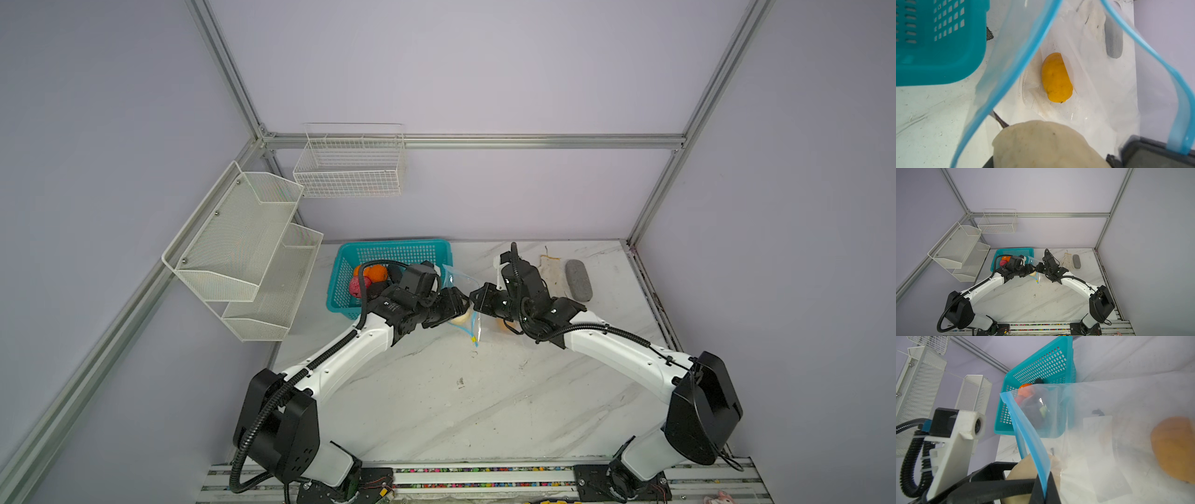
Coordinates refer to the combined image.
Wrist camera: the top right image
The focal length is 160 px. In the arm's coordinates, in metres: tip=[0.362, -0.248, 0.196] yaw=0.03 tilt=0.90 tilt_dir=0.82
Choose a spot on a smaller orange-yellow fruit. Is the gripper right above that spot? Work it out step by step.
Smaller orange-yellow fruit: at (1057, 77)
Spot straight below the gripper: (1053, 167)
Offset right in the image ≈ 0.115 m
Offset up in the image ≈ 0.071 m
Image right, in the arm's axes = (cos(yaw), sin(yaw)) = (cos(0.03), sin(0.03)) = (1.000, 0.030)
Image up, in the arm's axes = (-sin(yaw), cos(yaw)) = (-0.030, 1.000)
Move = offset right × image right + offset up × image up = 0.115 × (1.000, 0.030) + 0.071 × (-0.030, 1.000) = (0.113, 0.074) m
New position = tip + move = (0.362, -0.248) + (0.113, 0.074) = (0.475, -0.174) m
Length of the move = √(0.113² + 0.074²) = 0.135 m
Lined up (within 0.02 m)? 0.135 ≥ 0.02, so no
